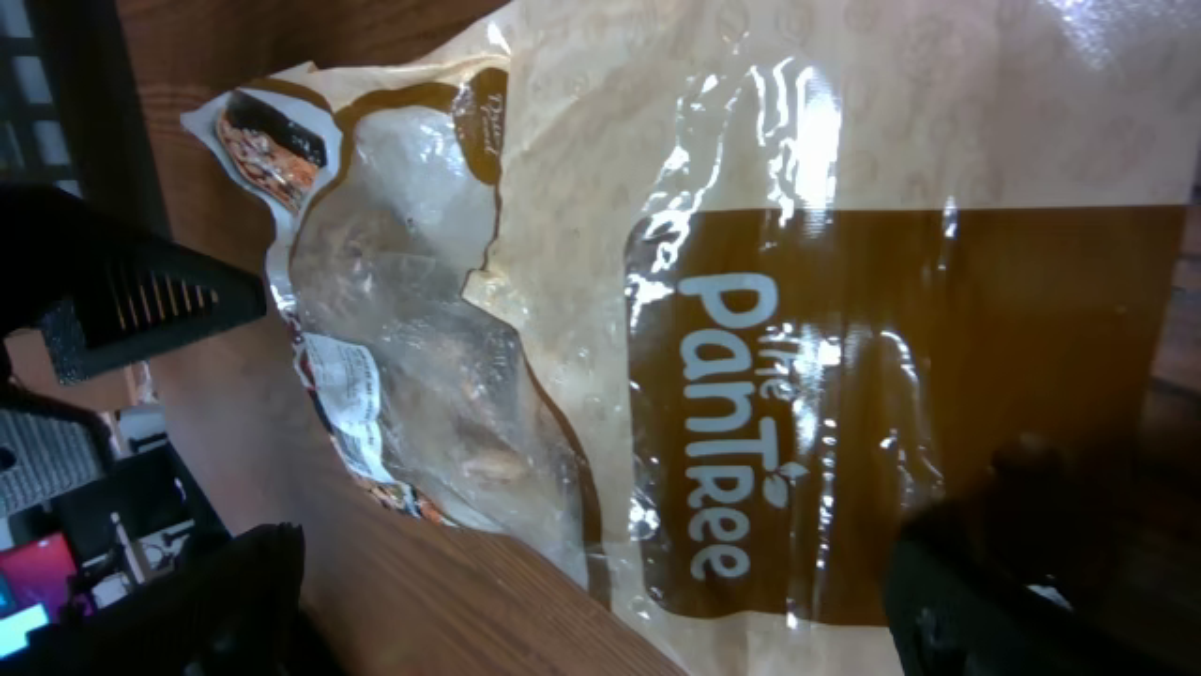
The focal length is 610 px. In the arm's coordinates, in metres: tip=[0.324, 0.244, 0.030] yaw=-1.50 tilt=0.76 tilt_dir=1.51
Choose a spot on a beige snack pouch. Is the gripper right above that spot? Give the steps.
Beige snack pouch: pixel (822, 278)
Where the gripper would land: (665, 508)
Offset right in the picture: about 0.019 m
Offset up in the picture: about 0.044 m
Picture right, in the arm's axes = (cos(yaw), sin(yaw)) = (cos(-1.50), sin(-1.50)) = (0.071, -0.997)
Picture up, in the arm's axes = (-sin(yaw), cos(yaw)) = (0.997, 0.071)
Move = offset right * picture right + offset up * picture up = 0.019 * (0.071, -0.997) + 0.044 * (0.997, 0.071) = (0.045, -0.016) m
Goal = tip + move = (0.324, 0.244) + (0.045, -0.016) = (0.369, 0.228) m
Length of the move = sqrt(0.045^2 + (-0.016)^2) = 0.048 m
Lined up (within 0.02 m)? 0.048 >= 0.02, so no
